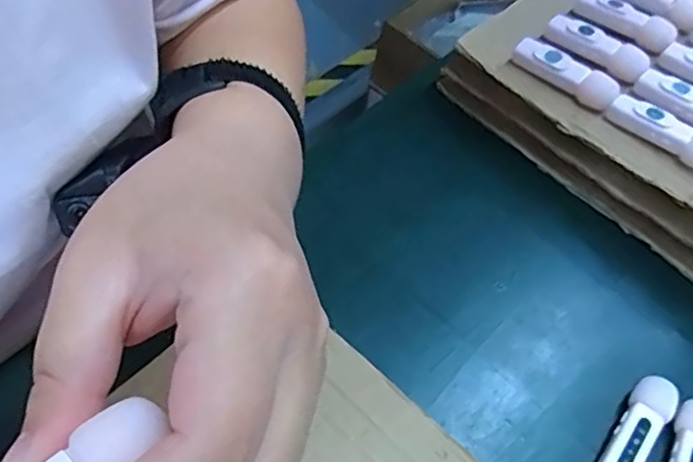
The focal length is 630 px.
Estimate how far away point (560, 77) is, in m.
0.365
